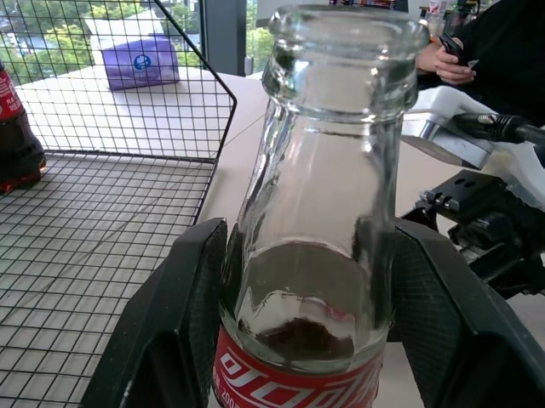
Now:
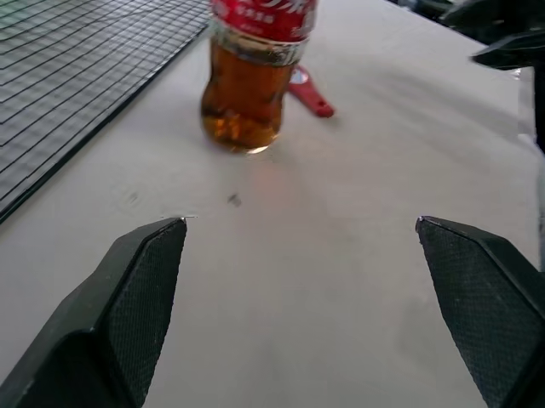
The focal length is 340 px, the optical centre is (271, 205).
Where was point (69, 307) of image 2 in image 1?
on the gripper
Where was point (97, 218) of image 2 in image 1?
out of view
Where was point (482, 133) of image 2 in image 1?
out of view
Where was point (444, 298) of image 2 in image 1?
on the gripper
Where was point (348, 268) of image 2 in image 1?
out of view
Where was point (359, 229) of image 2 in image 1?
out of view
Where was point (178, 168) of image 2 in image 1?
out of view
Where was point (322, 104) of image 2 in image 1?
hidden
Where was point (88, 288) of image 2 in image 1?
on the gripper
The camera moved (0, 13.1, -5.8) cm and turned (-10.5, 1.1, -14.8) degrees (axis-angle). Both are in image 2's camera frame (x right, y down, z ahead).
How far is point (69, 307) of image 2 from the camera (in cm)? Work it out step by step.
Same point in image 1: it moves with the camera, so can't triangulate
Depth ≈ 6.0 cm
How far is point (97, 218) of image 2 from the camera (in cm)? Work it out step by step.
Same point in image 1: out of view, so can't triangulate
Depth ≈ 15.3 cm
